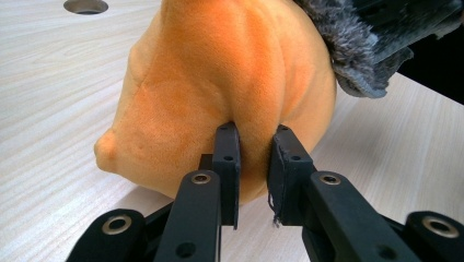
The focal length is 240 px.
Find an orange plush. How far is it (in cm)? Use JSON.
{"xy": [229, 59], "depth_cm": 8.8}
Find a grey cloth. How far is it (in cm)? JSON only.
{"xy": [369, 51], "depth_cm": 13.5}
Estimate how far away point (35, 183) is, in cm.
14.4
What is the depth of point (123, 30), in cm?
27.7
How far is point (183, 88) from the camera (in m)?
0.10
